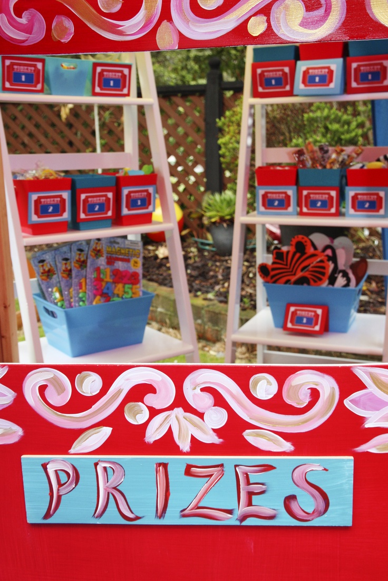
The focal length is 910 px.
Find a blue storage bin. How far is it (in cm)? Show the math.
Position in the image: (95, 324)
Endpoints: (43, 329), (146, 319)
Apparent span = sqrt((146 - 43)^2 + (329 - 319)^2) = 103 px
True span: about 32.5 cm
Depth = focal length * true span / apparent span = 910 * 32.5 / 103 = 287.1 cm
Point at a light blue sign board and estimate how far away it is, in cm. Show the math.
Position in the image: (191, 488)
Endpoints: (26, 490), (352, 488)
Apparent span = sqrt((352 - 26)^2 + (490 - 488)^2) = 326 px
True span: about 62.7 cm
Depth = focal length * true span / apparent span = 910 * 62.7 / 326 = 175.0 cm
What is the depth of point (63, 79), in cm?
265.6
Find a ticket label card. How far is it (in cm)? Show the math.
Position in the image: (307, 318)
Endpoints: (284, 317), (328, 319)
Apparent span = sqrt((328 - 284)^2 + (319 - 317)^2) = 44 px
True span: about 14.1 cm
Depth = focal length * true span / apparent span = 910 * 14.1 / 44 = 291.6 cm
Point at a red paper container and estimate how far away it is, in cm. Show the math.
Position in the image: (44, 204)
Endpoints: (38, 179), (49, 233)
Apparent span = sqrt((49 - 38)^2 + (233 - 179)^2) = 55 px
True span: about 15.8 cm
Depth = focal length * true span / apparent span = 910 * 15.8 / 55 = 261.4 cm
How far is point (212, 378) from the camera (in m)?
1.728
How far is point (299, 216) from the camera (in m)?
2.888
